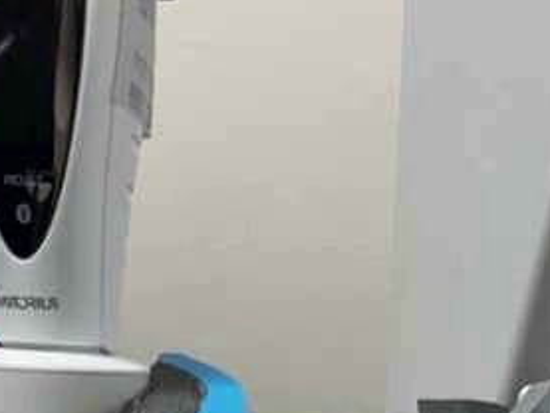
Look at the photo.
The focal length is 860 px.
Q: Give me the direct distance from the point at (185, 82) to the point at (511, 6).
[A] 48 inches
[B] 23 inches
A: B
Q: Give me the direct distance from the point at (179, 187) to the point at (465, 326).
[A] 83 inches
[B] 43 inches
[C] 11 inches
[D] 22 inches
A: D
Q: Give me the direct distance from the point at (390, 30) to the point at (18, 288).
[A] 112 inches
[B] 209 inches
[C] 33 inches
[D] 60 inches
A: C
